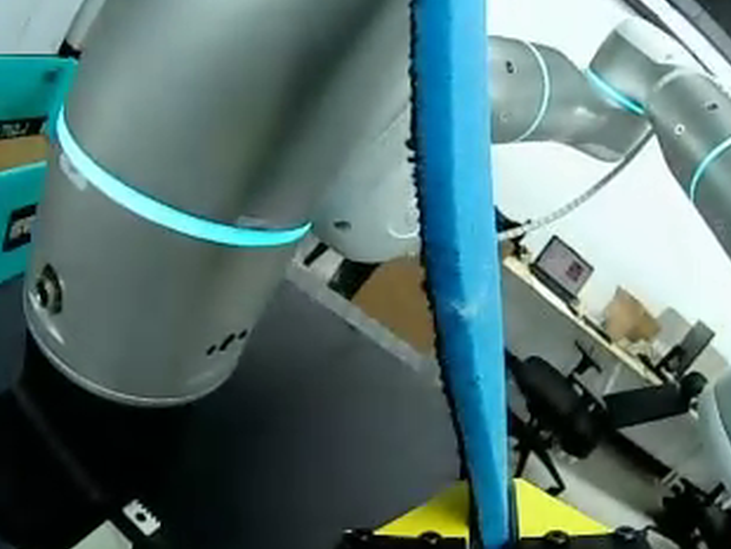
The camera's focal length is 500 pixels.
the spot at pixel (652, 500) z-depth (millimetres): 2987
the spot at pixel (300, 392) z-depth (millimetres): 710
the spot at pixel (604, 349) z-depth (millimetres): 2623
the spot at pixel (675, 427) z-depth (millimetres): 3281
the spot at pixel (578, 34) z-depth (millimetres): 2692
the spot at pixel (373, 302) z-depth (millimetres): 2471
